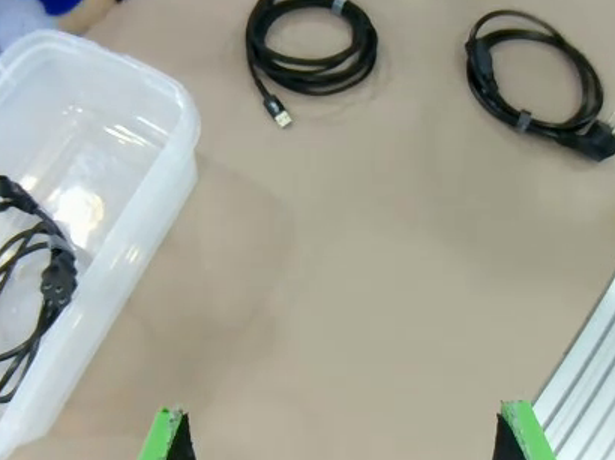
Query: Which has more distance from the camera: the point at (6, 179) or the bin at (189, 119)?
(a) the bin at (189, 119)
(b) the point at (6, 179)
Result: (b)
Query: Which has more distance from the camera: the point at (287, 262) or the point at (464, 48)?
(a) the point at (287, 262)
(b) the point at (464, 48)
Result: (b)
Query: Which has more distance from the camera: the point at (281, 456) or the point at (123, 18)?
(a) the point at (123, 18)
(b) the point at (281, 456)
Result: (a)
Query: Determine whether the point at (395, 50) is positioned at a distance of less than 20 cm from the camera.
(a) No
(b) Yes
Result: (a)
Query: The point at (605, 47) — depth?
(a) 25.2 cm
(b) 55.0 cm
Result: (b)
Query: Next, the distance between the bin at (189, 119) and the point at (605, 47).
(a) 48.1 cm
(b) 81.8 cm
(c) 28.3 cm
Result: (a)
